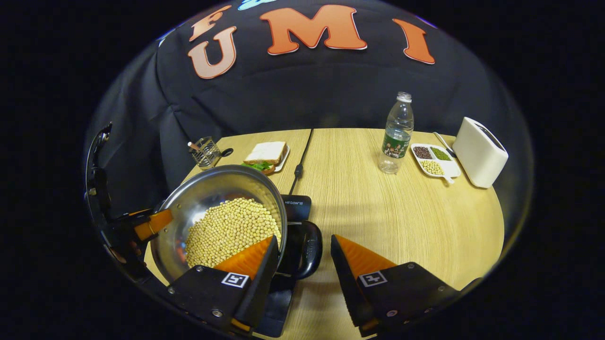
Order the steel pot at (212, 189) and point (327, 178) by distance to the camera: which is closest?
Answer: The steel pot at (212, 189), it seems.
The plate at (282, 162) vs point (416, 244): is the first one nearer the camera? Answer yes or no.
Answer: no
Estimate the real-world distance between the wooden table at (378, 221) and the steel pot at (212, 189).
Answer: Just about 29.6 cm.
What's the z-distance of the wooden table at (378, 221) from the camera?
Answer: Close to 21.7 cm.
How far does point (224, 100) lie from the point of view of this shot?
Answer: Its depth is about 51.7 cm.
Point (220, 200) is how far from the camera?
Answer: I'd say 24.7 cm.
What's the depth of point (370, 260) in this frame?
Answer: I'd say 8.4 cm.
